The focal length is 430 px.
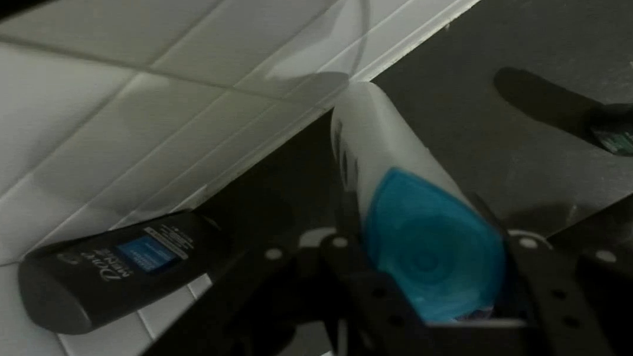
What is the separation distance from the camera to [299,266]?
121 mm

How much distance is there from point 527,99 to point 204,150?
0.288 meters

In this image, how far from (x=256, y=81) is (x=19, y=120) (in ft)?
0.452

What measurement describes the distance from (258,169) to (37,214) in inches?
9.24

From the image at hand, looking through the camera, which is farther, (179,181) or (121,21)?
(179,181)

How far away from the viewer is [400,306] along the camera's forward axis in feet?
0.297

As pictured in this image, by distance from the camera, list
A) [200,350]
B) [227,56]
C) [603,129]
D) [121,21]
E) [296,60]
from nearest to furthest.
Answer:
[200,350] < [121,21] < [227,56] < [296,60] < [603,129]

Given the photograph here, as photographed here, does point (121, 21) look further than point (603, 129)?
No

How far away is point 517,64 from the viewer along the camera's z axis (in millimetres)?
387

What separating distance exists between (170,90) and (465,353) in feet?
0.660

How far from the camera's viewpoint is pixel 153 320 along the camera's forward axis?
41.8 cm

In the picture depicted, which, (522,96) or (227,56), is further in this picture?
(522,96)

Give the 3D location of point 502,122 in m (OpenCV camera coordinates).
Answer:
(0.172, -0.051, 0.394)

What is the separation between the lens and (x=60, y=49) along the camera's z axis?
0.529ft

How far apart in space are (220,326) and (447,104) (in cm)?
36.7

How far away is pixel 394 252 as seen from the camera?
0.445 feet

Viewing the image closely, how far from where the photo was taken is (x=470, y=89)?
403mm

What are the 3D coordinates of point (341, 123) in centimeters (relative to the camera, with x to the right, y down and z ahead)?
(1.4, -3.1, 24.5)

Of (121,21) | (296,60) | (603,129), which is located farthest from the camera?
(603,129)

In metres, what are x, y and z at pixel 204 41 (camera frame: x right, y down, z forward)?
(-0.053, -0.065, 0.209)

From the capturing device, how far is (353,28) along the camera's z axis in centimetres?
29.8

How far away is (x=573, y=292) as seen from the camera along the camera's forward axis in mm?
95

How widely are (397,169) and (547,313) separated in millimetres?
81
